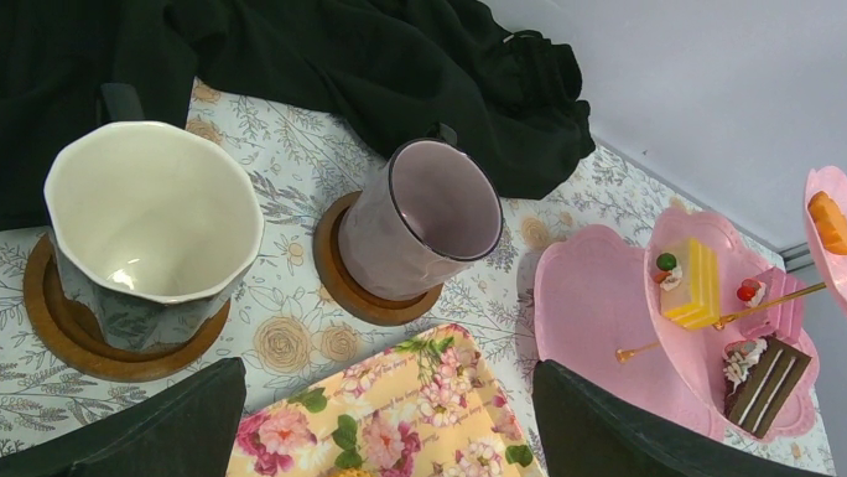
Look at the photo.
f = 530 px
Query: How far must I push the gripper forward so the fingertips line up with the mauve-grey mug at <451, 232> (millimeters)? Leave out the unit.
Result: 210
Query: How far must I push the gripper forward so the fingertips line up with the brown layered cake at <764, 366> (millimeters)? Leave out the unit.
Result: 131
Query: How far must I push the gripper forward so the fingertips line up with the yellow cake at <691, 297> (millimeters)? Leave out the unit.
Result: 173
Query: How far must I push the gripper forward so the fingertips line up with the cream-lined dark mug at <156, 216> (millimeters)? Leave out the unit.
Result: 136
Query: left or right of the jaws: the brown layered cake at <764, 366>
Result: right
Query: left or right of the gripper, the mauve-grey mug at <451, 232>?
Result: right
